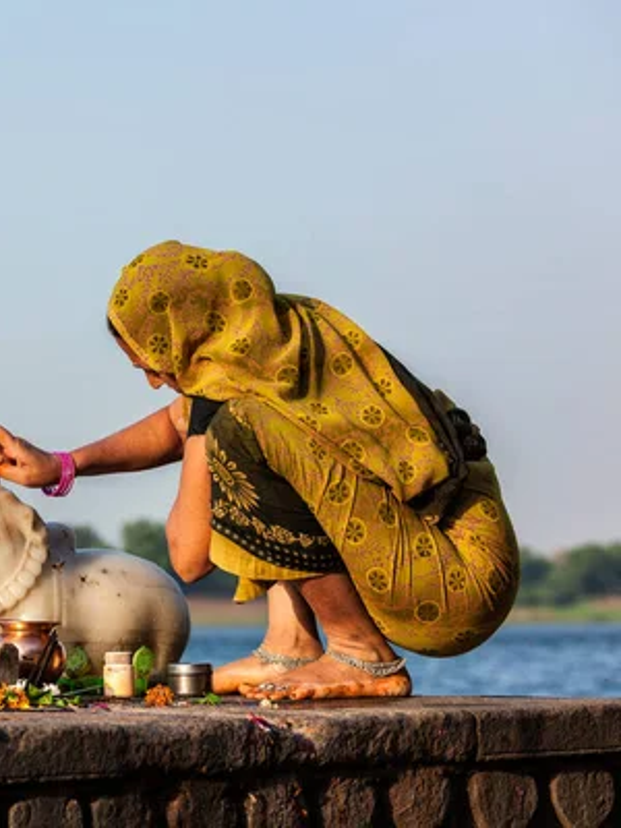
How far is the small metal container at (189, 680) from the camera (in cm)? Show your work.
Edge pixels: (167, 678), (211, 678)
Physical size ~ 13.0 cm
Size in the image = 211 - 167 = 44 px
Focal length ~ 3670 px
Depth = focal length * physical size / size in the image = 3670 * 13.0 / 44 = 1084.3 cm
